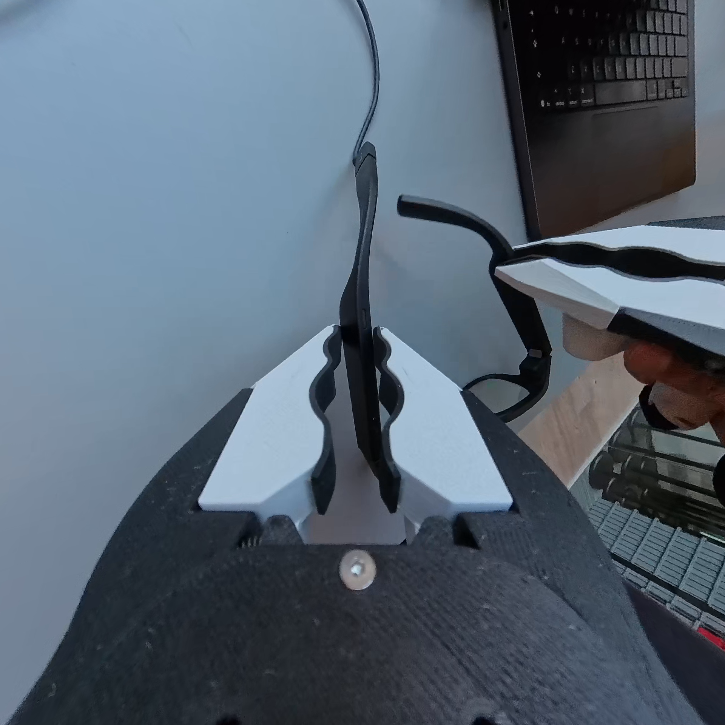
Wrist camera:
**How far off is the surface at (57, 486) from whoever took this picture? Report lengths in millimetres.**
133 mm

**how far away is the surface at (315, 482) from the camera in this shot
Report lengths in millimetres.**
70 mm

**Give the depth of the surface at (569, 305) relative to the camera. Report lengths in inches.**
6.0 in

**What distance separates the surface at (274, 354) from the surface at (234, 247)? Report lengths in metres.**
0.059 m

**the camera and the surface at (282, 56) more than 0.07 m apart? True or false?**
true

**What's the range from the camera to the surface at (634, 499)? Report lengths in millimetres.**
2172 mm

